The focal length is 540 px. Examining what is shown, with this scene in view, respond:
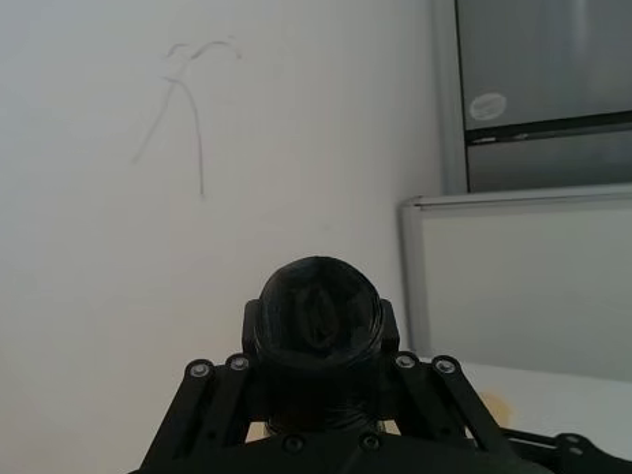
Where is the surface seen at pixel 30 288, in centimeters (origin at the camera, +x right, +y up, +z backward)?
(-19.3, -3.5, -35.5)

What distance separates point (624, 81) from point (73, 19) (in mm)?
1108

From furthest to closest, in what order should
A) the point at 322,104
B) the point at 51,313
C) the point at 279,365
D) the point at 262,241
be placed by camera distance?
the point at 322,104
the point at 262,241
the point at 51,313
the point at 279,365

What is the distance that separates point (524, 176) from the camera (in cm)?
125.5

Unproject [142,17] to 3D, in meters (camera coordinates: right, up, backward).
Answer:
(-0.133, 0.168, -0.414)

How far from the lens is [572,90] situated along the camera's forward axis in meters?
1.164

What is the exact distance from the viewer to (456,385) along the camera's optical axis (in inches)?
5.90

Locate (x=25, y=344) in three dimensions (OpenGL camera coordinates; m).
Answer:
(-0.201, -0.074, -0.360)

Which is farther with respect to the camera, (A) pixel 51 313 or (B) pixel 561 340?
(B) pixel 561 340

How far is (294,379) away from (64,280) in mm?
286

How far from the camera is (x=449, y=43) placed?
1.183 metres

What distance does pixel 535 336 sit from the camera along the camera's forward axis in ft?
3.108

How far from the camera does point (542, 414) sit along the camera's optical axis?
784mm

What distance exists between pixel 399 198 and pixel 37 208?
715 millimetres

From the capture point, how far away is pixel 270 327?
0.509ft

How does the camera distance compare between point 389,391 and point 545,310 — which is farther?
point 545,310

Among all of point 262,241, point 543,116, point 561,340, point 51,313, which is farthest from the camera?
point 543,116

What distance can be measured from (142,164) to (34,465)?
9.37 inches

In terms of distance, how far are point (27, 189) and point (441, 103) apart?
998 mm

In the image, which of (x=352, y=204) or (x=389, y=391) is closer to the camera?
(x=389, y=391)

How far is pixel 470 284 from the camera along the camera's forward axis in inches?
38.75

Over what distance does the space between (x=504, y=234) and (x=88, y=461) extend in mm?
753

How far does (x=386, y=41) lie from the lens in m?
0.883
